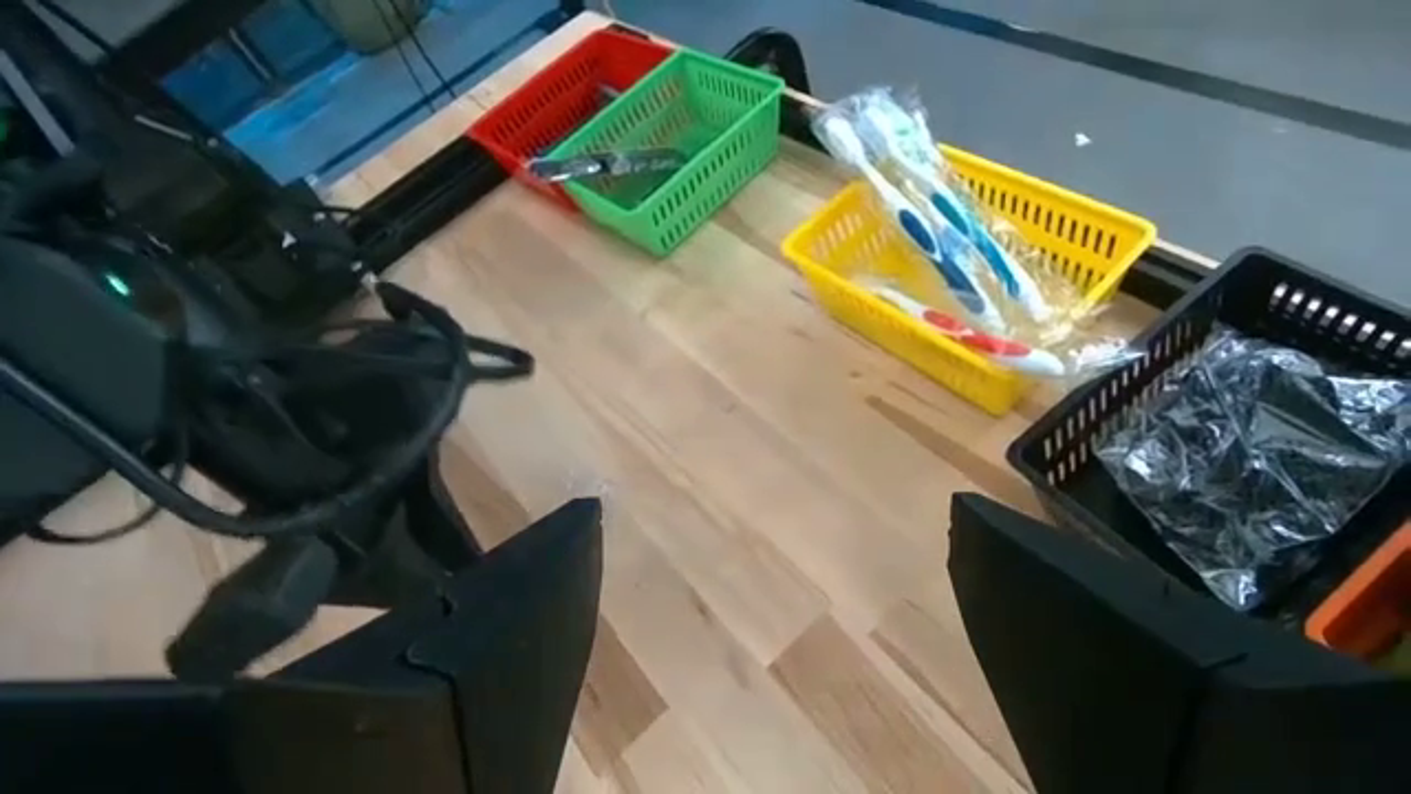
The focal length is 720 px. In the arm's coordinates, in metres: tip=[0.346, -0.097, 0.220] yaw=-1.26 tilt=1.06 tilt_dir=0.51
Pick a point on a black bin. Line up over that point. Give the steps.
Black bin: pixel (1262, 296)
Spot straight below the gripper: (933, 786)
Error right in the picture: about 0.180 m
Error up in the picture: about 0.181 m
Picture right, in the arm's axes = (cos(yaw), sin(yaw)) = (cos(-1.26), sin(-1.26)) = (0.306, -0.952)
Picture up, in the arm's axes = (-sin(yaw), cos(yaw)) = (0.952, 0.306)
Move = error right * picture right + error up * picture up = 0.180 * (0.306, -0.952) + 0.181 * (0.952, 0.306) = (0.227, -0.116) m
New position = tip + move = (0.346, -0.097) + (0.227, -0.116) = (0.573, -0.213) m
Distance to move = sqrt(0.227^2 + (-0.116)^2) = 0.255 m
Lined up already (within 0.02 m)? 0.255 >= 0.02, so no
